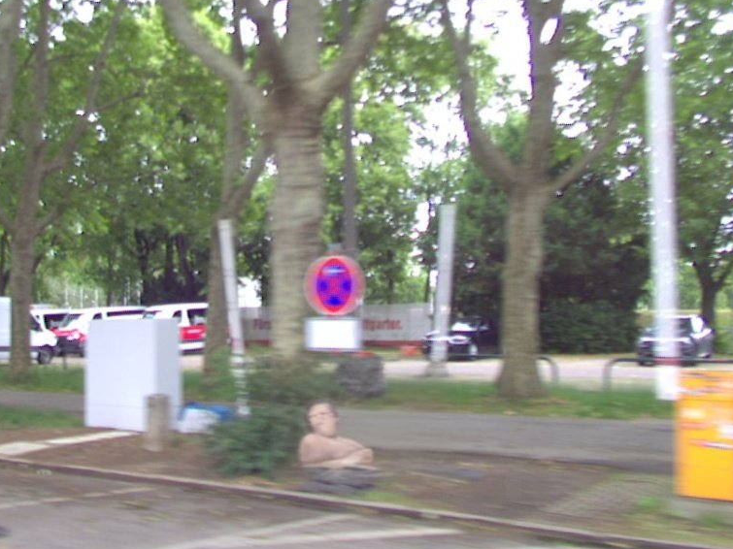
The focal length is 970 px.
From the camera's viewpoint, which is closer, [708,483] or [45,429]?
[708,483]

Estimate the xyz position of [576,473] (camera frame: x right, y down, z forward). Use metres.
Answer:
(2.31, 2.21, 11.53)

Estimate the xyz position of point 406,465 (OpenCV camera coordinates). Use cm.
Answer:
(42, 218, 1153)

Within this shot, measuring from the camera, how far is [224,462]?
11.1 meters

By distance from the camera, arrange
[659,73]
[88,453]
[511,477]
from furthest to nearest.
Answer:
1. [88,453]
2. [511,477]
3. [659,73]

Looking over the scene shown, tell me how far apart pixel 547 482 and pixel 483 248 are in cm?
2774

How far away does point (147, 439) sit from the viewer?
13.6m

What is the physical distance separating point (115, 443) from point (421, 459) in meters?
4.18

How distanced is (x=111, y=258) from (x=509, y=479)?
49169 mm

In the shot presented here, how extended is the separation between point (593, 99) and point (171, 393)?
13713 mm

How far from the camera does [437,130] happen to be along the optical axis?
5239 centimetres

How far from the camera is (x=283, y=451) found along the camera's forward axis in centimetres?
1079

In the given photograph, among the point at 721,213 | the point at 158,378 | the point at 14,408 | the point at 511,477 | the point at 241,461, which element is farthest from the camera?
the point at 721,213

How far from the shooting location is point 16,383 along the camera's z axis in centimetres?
2432

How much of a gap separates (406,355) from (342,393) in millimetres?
1232

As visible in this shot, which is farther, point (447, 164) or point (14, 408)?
point (447, 164)

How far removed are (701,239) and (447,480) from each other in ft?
96.3

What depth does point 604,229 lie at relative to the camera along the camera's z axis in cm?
3714

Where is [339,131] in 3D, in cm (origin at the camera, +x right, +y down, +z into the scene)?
(-137, -615, 4371)

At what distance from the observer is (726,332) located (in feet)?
123

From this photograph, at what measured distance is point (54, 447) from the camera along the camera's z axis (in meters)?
13.1

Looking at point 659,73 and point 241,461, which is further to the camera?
point 241,461

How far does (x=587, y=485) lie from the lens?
423 inches
